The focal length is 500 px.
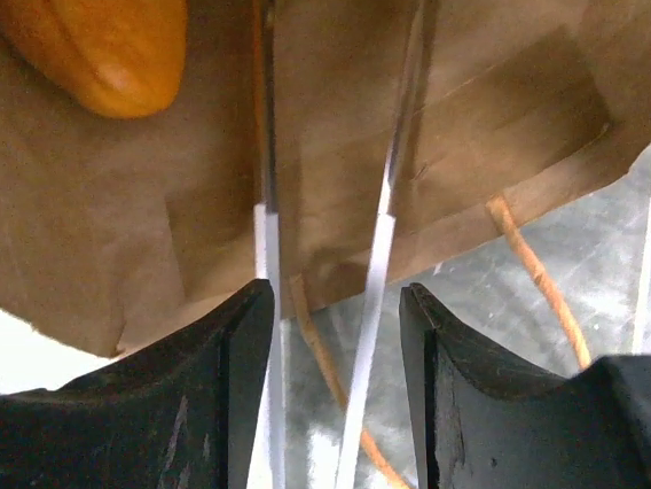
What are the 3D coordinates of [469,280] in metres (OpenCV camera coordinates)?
(0.051, 0.013, 0.174)

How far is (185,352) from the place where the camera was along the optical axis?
9.2 centimetres

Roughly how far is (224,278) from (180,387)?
0.105 metres

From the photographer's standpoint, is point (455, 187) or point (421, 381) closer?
point (421, 381)

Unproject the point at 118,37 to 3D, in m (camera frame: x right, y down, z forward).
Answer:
(-0.061, -0.061, 0.149)

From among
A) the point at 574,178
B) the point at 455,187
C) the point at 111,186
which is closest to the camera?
the point at 574,178

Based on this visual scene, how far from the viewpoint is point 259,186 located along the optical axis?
0.186 metres

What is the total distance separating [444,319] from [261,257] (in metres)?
0.088

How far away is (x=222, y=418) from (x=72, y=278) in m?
0.073

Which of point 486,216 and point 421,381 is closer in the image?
point 421,381

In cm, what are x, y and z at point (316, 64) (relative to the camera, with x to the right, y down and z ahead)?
(-0.3, -6.7, 18.6)

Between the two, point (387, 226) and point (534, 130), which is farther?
point (387, 226)

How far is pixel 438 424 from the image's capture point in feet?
0.273

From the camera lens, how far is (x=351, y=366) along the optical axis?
177mm

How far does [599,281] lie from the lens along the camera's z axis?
0.166m

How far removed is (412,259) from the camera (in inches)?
6.69

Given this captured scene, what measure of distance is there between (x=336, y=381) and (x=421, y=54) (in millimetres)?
120

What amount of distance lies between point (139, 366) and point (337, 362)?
0.101 metres

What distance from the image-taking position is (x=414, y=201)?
0.170 meters

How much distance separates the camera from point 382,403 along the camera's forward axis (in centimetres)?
17.4

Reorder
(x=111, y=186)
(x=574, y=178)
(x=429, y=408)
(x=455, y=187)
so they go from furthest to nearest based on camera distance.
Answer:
(x=111, y=186)
(x=455, y=187)
(x=574, y=178)
(x=429, y=408)

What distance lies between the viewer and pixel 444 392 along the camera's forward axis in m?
0.082

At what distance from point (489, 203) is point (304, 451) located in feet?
0.349
